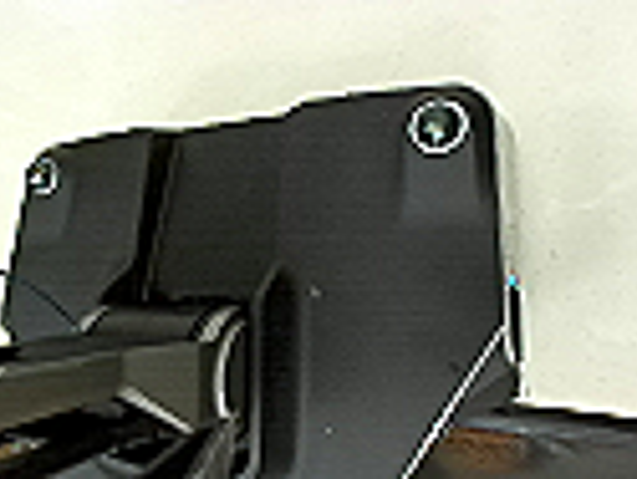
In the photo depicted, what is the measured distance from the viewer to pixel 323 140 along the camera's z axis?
1.656ft

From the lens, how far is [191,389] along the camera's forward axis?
375 millimetres

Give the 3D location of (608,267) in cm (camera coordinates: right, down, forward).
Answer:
(39.9, 3.9, 64.5)

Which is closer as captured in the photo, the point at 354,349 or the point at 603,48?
the point at 354,349

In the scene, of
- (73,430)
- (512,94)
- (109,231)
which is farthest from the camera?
(512,94)

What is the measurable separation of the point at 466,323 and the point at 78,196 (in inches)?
20.49

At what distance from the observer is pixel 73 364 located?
11.40 inches

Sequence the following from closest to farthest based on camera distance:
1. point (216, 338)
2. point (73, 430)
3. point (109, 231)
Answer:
point (73, 430), point (216, 338), point (109, 231)

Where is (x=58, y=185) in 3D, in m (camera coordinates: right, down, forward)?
(-0.363, -0.075, 0.632)

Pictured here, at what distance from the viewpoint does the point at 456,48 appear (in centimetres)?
74.8

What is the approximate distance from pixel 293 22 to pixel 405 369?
683 millimetres

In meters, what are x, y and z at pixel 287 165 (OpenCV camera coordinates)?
(-0.034, -0.083, 0.513)

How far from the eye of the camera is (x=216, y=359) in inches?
15.82

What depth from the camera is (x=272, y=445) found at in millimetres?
443

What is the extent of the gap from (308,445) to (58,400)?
248mm

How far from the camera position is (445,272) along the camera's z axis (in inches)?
17.37

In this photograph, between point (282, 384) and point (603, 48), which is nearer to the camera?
point (282, 384)

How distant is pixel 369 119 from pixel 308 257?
6.31 inches

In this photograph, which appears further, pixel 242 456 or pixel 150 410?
pixel 242 456

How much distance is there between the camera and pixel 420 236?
1.491 feet

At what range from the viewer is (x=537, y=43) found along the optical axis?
0.707 m

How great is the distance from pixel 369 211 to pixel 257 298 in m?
0.143

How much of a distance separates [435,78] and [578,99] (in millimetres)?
209
